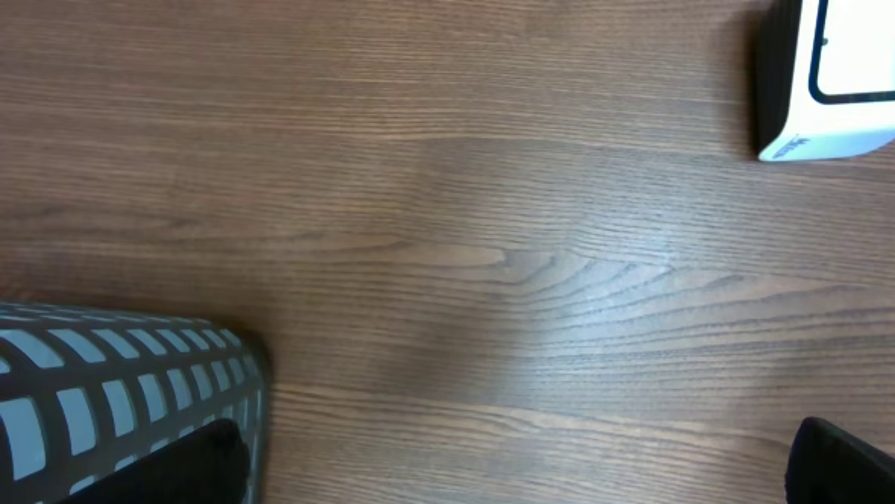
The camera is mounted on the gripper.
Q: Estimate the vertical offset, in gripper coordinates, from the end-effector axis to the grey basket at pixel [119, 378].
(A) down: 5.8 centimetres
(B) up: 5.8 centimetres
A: A
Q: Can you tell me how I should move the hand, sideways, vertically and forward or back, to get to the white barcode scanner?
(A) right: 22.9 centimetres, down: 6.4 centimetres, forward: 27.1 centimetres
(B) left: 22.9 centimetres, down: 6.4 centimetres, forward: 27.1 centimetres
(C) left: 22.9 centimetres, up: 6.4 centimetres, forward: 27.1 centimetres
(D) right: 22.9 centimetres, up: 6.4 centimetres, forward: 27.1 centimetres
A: D
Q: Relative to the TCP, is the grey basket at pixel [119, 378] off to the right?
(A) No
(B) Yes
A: A
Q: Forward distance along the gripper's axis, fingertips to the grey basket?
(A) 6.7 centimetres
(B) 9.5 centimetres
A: B
